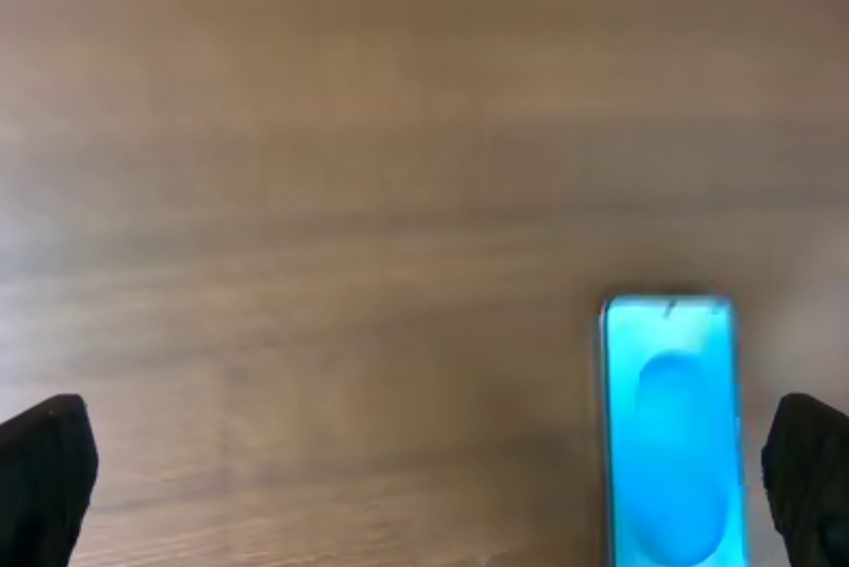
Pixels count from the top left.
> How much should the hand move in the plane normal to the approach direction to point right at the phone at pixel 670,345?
11.2 centimeters right, then 14.0 centimeters down
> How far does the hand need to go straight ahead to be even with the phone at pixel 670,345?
19.2 centimeters
